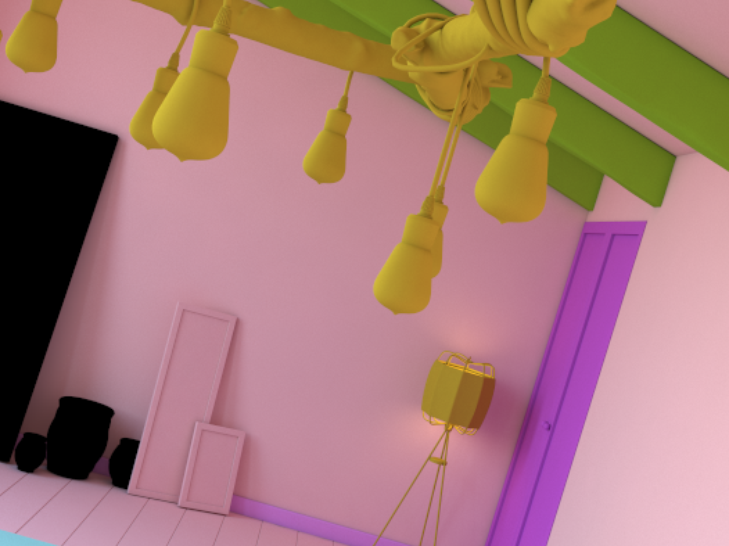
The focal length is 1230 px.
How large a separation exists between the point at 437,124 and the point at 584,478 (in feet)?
9.55

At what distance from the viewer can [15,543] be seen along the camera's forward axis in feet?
21.0

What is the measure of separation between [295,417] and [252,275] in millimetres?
1009

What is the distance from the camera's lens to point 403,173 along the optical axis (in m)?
8.30

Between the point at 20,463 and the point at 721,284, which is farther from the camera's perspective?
the point at 20,463

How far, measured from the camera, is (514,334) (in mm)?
8356

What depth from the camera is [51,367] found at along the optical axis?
27.2 feet

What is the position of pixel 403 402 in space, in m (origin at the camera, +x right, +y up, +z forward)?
(0.27, -0.88, 8.36)

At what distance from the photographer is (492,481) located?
8388 millimetres

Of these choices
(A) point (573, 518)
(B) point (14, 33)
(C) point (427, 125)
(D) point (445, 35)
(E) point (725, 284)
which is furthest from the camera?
(C) point (427, 125)

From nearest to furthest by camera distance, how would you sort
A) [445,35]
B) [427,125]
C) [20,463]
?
[445,35] < [20,463] < [427,125]

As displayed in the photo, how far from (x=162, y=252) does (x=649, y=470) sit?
4.06 meters

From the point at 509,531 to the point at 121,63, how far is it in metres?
3.99

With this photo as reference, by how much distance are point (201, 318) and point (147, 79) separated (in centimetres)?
162

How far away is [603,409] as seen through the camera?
6.39 m

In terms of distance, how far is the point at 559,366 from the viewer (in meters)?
7.86

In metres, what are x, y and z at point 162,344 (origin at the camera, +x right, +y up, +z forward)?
(-1.35, -0.48, 8.30)

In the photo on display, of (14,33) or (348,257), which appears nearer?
(14,33)

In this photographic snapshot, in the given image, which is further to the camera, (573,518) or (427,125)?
(427,125)

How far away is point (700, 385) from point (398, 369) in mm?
3564

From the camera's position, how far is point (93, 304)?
8280 mm

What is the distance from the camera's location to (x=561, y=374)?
299 inches

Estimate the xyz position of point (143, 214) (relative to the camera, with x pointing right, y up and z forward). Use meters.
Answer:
(-1.47, 0.39, 8.27)
